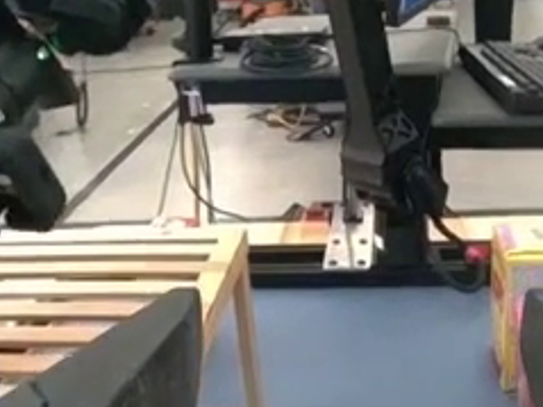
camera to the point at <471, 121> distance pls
1111 mm
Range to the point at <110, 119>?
4726 mm
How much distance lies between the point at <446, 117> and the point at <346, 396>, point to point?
643 mm
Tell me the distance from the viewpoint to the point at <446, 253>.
783 mm
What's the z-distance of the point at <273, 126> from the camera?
4018 mm
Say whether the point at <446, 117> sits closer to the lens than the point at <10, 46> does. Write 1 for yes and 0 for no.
0
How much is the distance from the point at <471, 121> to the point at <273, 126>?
2936 mm
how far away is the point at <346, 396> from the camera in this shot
606 mm
